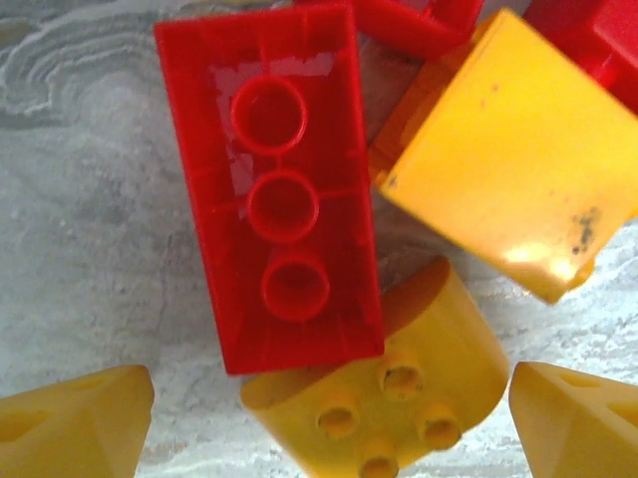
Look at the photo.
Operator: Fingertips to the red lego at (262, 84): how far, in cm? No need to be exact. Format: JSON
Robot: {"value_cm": 7}
